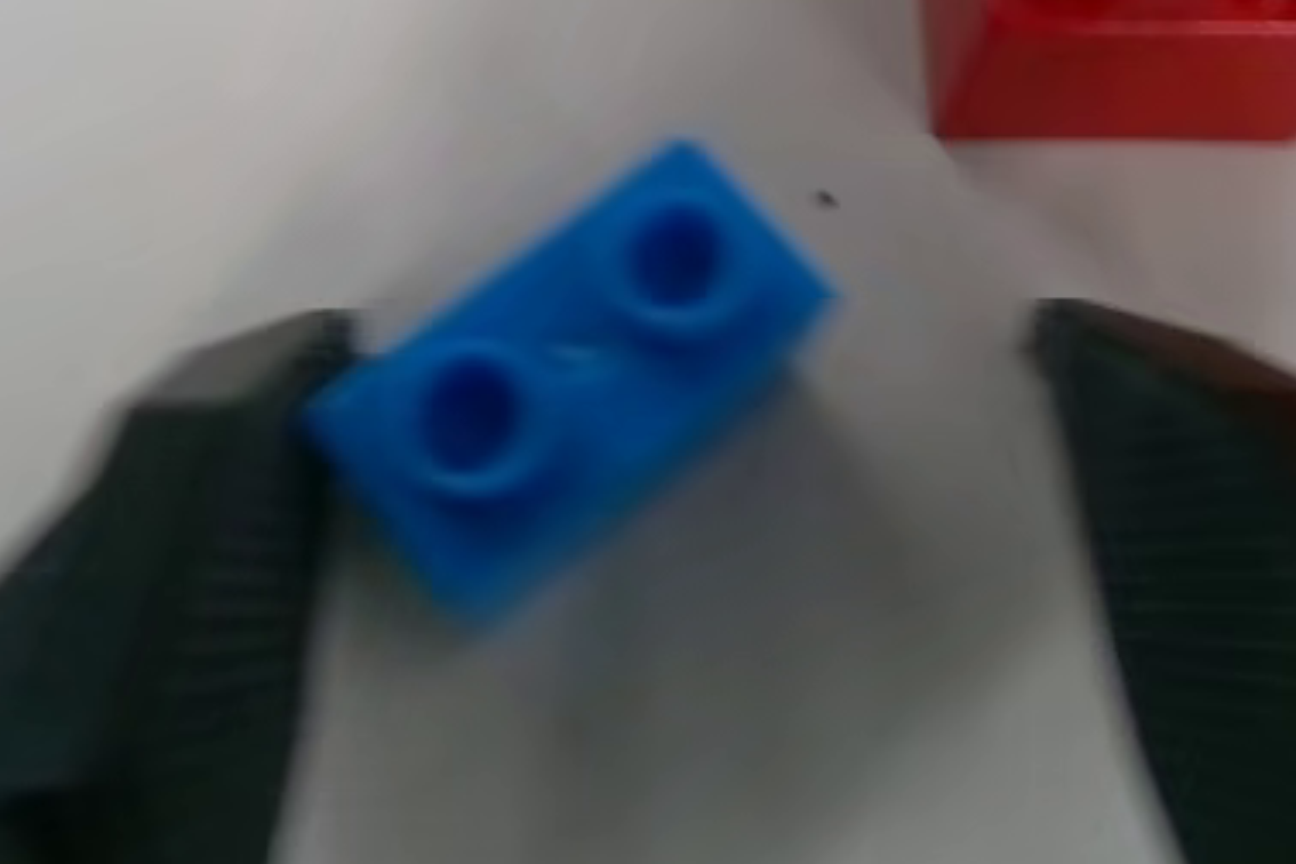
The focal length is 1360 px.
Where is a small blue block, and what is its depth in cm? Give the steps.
Position in the image: (570, 372)
Endpoints: (381, 528), (769, 223)
Size in the image = √((769 − 381)² + (528 − 223)²) = 494 px
True size ≈ 3.3 cm
Depth = focal length × true size ÷ size in the image = 1360 × 3.3 ÷ 494 = 9.1 cm
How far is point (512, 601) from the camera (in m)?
0.099
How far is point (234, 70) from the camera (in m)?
0.117
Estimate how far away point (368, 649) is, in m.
0.100
